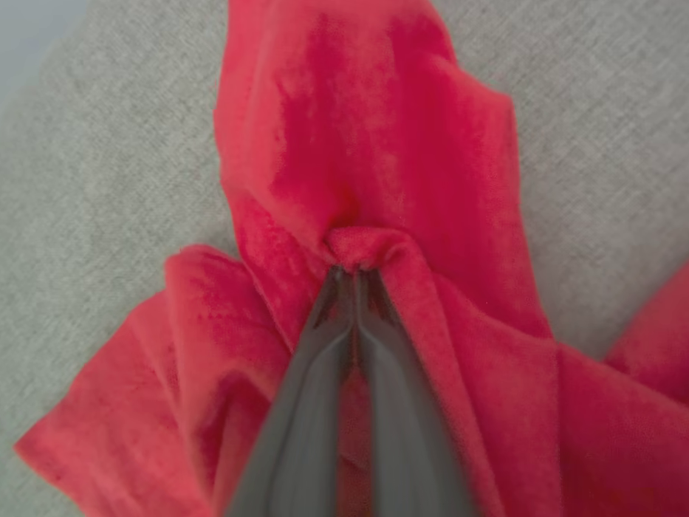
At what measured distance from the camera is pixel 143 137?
0.106 metres

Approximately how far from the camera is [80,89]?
108 millimetres

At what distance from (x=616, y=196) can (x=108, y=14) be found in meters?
0.146

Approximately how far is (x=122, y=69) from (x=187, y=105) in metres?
0.022

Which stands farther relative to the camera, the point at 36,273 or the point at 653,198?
the point at 36,273

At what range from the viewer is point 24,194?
4.48 inches

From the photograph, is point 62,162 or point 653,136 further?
point 62,162

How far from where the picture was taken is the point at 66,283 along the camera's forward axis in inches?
4.44

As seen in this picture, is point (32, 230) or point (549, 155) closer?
point (549, 155)

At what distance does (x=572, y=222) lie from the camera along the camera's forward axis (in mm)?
78

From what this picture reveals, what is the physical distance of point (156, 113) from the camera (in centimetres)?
10.5

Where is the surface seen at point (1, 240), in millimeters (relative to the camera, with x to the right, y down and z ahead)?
(-108, -6, 117)

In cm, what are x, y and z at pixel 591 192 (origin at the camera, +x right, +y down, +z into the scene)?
(5.5, -1.5, 7.6)

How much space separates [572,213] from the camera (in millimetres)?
78

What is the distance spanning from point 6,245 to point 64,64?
0.195 feet

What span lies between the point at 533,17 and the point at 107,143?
0.386ft

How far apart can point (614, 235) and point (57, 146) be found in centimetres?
15.4

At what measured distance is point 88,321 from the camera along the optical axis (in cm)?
11.2

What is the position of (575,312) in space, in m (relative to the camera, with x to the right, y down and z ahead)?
(0.054, 0.013, 0.081)

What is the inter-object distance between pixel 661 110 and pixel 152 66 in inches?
5.10

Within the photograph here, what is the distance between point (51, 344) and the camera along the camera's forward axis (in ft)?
0.380
